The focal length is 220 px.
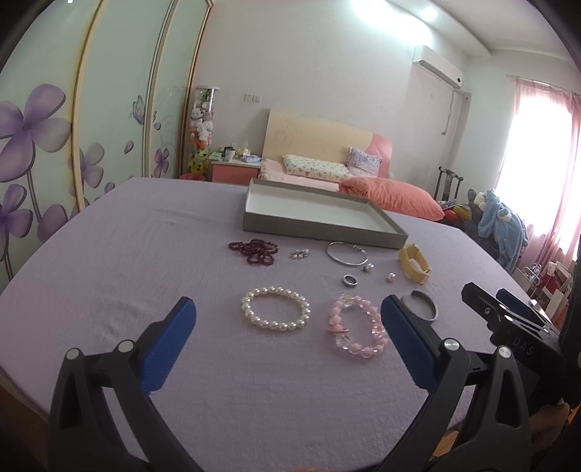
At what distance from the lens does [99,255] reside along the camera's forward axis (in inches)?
9.06

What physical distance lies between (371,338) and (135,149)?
1621 millimetres

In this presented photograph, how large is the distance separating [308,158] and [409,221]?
1.770 m

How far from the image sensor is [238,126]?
6.831ft

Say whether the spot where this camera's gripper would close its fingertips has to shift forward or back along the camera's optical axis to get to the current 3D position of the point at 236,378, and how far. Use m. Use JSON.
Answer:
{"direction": "forward", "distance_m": 0.025}

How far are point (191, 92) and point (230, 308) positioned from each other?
2.391 m

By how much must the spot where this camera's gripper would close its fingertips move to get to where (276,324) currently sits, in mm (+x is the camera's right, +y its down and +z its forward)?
(-13, 53, 82)

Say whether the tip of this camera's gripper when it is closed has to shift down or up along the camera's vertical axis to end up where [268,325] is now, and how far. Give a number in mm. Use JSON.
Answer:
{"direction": "down", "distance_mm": 53}

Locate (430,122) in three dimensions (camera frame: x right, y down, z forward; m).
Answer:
(1.887, -1.546, 2.269)

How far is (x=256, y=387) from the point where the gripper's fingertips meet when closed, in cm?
9.7

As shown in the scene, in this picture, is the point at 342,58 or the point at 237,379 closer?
the point at 237,379

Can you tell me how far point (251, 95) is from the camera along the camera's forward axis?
6.366 ft

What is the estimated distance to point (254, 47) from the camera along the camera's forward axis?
5.451ft

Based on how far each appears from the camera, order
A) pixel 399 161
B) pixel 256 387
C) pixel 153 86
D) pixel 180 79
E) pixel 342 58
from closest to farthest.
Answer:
pixel 256 387
pixel 153 86
pixel 180 79
pixel 342 58
pixel 399 161

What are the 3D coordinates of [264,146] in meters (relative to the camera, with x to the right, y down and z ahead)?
(-0.266, -0.936, 2.166)

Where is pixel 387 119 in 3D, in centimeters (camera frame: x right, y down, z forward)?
(117.8, -141.5, 222.3)

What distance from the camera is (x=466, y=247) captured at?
55.1 cm

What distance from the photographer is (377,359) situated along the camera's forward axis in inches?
7.67

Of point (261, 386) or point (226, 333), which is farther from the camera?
point (226, 333)

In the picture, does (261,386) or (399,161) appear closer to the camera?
(261,386)

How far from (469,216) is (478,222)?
0.675ft

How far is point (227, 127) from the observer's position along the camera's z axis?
2.072m

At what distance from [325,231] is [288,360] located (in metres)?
0.243

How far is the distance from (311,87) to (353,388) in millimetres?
2502

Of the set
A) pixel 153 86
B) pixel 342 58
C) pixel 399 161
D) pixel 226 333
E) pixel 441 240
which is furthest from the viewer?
pixel 399 161

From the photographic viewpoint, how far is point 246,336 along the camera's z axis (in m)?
0.198

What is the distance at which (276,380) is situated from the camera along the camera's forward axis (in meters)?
0.162
